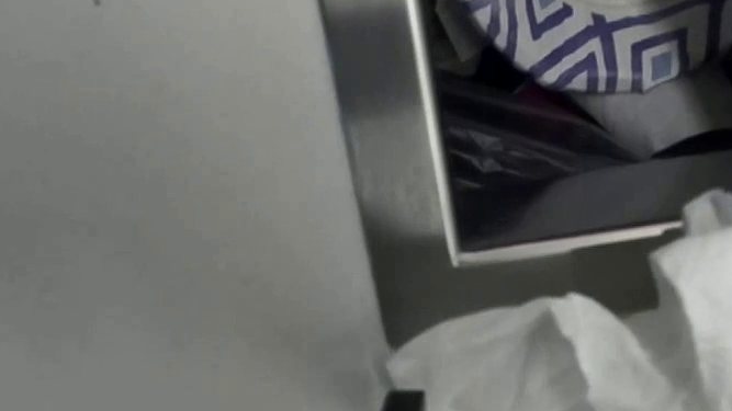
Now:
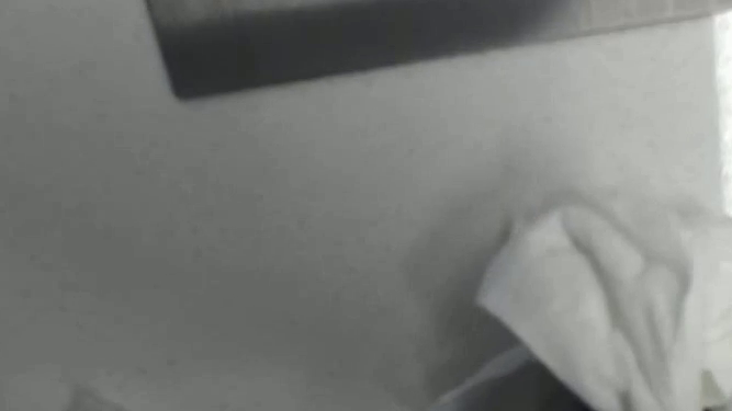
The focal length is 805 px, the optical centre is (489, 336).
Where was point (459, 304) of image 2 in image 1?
out of view
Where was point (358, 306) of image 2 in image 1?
out of view
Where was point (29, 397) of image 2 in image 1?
out of view
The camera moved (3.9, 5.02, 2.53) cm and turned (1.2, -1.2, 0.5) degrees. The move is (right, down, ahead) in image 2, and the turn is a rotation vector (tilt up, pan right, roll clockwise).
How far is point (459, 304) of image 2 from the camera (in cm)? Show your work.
Match in image 1: out of view, so can't triangulate
Depth by eye ≈ 16.4 cm
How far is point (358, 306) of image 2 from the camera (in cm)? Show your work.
Match in image 1: out of view, so can't triangulate
Depth by eye ≈ 16.3 cm
